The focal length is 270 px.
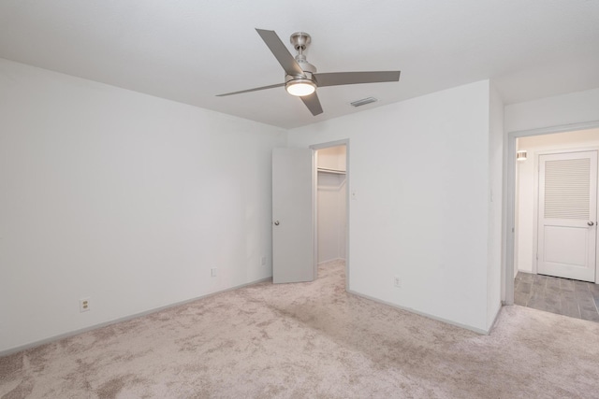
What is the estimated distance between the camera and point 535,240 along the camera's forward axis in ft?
14.9

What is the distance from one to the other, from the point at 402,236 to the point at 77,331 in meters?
3.49

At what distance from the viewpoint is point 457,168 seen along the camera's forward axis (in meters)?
2.80

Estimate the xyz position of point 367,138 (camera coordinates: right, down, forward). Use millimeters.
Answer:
(880, -789, 3531)

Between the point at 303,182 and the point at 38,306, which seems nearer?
the point at 38,306

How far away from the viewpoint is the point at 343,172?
5555mm

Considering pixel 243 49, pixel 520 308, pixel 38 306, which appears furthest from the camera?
pixel 520 308

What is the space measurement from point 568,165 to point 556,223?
927 mm

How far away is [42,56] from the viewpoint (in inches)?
87.1

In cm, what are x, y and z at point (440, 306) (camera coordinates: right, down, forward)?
(151, 115, 291)

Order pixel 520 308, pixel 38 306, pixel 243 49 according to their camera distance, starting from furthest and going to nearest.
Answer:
pixel 520 308, pixel 38 306, pixel 243 49

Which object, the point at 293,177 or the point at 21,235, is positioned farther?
the point at 293,177

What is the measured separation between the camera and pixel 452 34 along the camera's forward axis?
73.1 inches

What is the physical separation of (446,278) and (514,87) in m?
2.07

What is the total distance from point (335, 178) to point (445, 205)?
9.41 ft

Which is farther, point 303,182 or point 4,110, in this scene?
point 303,182

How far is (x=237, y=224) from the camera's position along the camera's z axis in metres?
3.94

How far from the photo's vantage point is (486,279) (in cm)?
261

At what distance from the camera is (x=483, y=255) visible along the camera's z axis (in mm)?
2639

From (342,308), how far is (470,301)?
1.33 metres

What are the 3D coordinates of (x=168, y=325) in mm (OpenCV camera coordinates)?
(-1356, 1303, 2809)

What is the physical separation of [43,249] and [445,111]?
13.4 feet

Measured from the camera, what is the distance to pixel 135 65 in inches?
93.0
